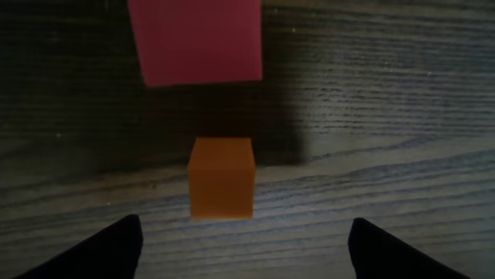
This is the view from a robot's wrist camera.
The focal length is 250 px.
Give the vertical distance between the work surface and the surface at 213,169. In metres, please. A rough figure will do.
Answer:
0.03 m.
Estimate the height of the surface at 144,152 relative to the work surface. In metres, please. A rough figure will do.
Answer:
0.00 m.
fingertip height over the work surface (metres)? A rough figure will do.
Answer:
0.03 m.
